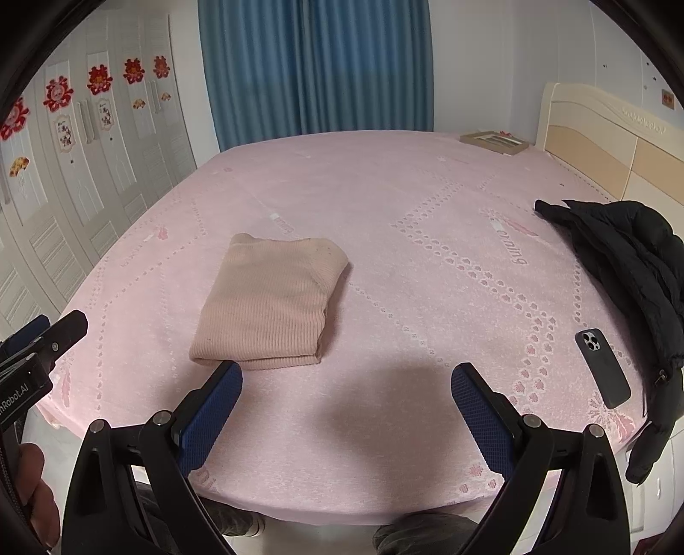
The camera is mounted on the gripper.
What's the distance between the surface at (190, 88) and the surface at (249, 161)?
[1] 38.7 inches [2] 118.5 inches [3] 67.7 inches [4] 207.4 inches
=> 3
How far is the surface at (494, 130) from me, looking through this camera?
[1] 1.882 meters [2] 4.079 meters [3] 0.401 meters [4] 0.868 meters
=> 1
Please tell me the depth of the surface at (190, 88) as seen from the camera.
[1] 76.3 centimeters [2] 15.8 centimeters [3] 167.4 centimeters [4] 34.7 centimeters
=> 3
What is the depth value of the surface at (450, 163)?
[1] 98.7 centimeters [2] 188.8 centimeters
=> 1
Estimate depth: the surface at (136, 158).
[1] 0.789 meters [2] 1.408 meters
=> 2
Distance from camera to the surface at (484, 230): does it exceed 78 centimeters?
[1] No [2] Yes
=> 1
